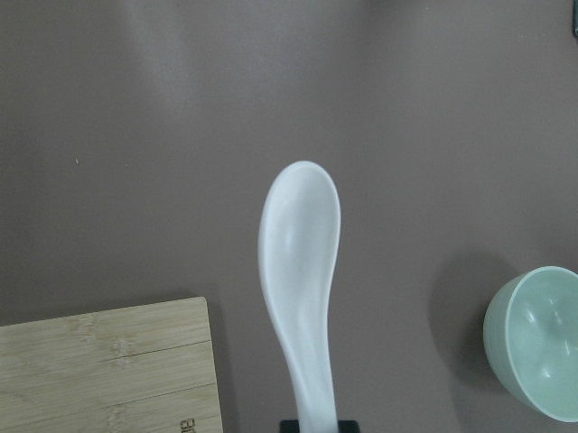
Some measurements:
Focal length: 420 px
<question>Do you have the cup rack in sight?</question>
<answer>no</answer>
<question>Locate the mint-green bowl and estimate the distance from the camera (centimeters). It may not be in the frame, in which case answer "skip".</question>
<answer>536,342, 42cm</answer>
